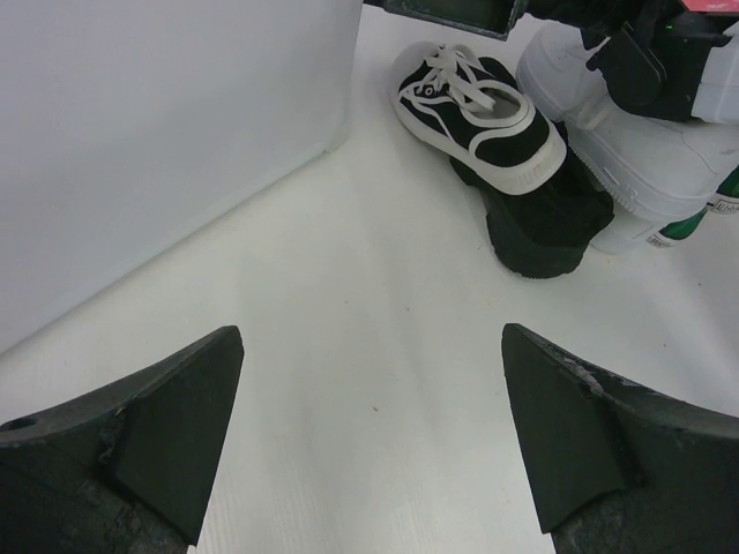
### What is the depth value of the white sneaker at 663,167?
39.8 cm

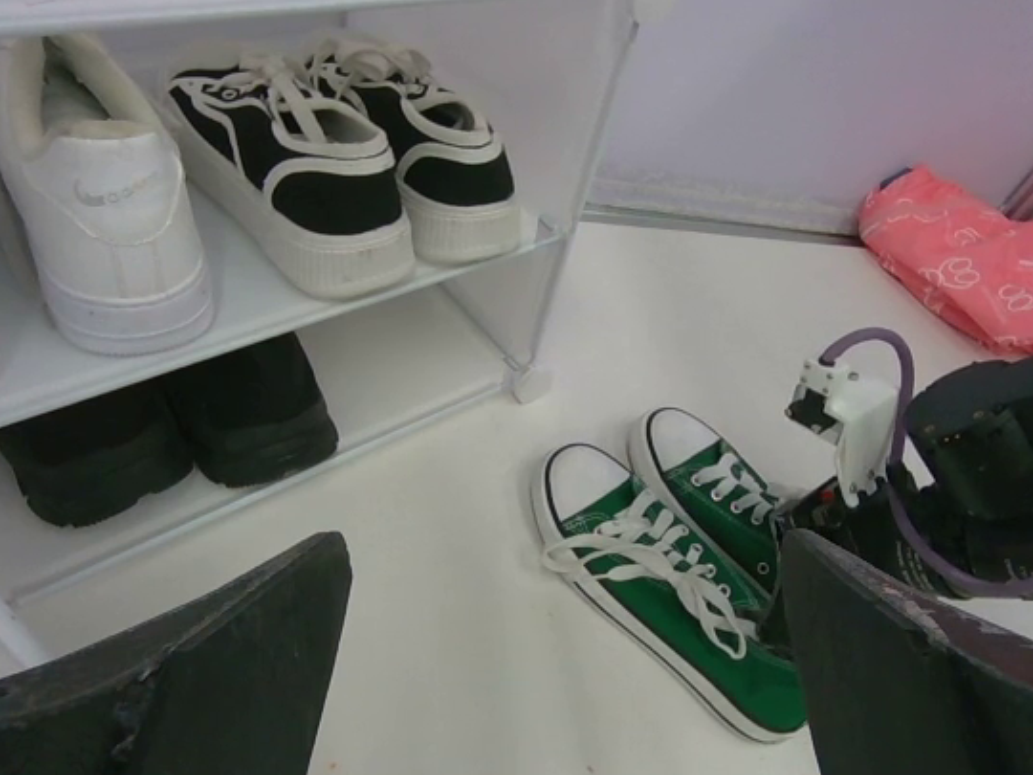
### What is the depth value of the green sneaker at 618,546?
51.1 cm

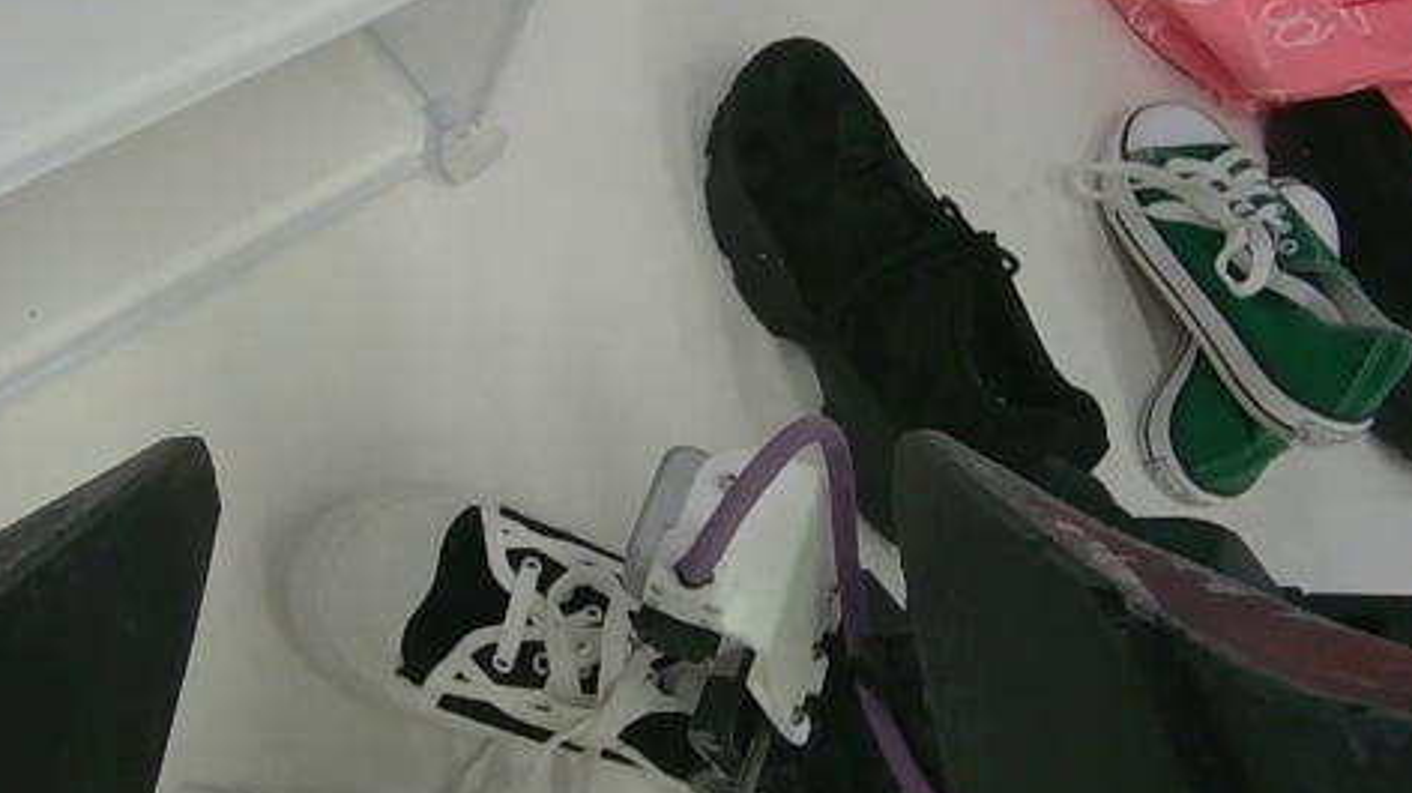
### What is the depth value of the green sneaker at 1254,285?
60.8 cm

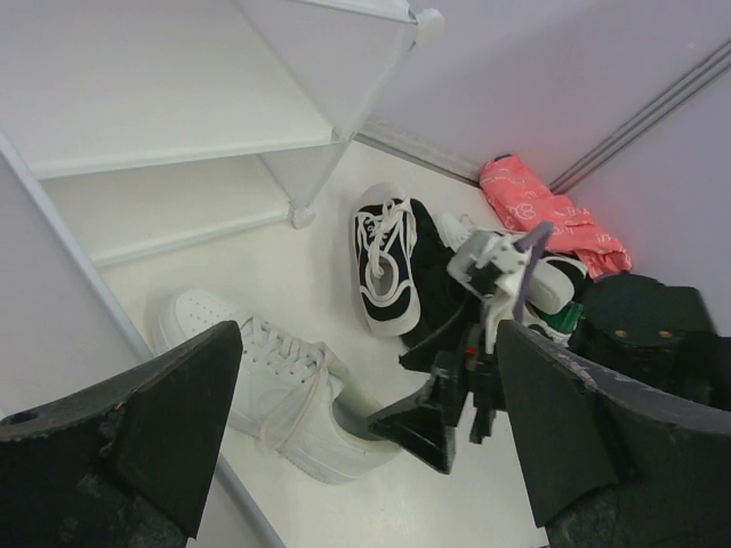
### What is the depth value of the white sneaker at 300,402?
42.2 cm

